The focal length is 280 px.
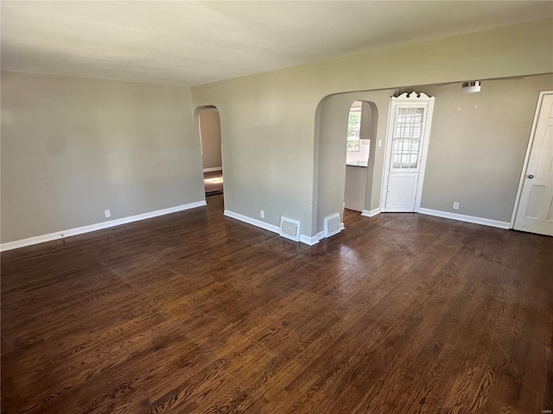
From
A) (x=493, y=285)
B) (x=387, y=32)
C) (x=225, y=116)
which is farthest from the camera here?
(x=225, y=116)

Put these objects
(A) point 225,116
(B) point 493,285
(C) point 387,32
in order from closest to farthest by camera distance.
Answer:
(C) point 387,32
(B) point 493,285
(A) point 225,116

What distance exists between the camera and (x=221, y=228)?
16.0 ft

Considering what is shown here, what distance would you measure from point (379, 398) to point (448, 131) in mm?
4833

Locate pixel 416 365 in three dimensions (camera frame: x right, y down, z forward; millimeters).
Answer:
(1042, 1177, 2051)

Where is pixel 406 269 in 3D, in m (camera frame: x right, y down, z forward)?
(1.60, 0.77, 3.41)

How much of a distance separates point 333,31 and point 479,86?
346 cm

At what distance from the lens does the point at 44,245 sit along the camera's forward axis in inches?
164

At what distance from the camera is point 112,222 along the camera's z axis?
4945 millimetres

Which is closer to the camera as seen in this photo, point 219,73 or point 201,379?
point 201,379

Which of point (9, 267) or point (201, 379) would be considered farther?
point (9, 267)

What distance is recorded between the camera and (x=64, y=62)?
3.28 meters

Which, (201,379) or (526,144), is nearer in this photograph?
(201,379)

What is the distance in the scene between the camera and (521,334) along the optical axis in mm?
2338

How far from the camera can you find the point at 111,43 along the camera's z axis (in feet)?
8.46

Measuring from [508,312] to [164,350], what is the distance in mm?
3116

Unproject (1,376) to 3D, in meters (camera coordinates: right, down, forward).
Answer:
(-1.99, 1.23, 2.00)

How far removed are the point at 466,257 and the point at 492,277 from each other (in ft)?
1.67

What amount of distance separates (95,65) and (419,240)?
16.8 feet

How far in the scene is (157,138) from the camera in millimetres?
5234

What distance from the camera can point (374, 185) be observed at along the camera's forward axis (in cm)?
535

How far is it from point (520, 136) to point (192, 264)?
5323 millimetres

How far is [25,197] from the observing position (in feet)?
13.2
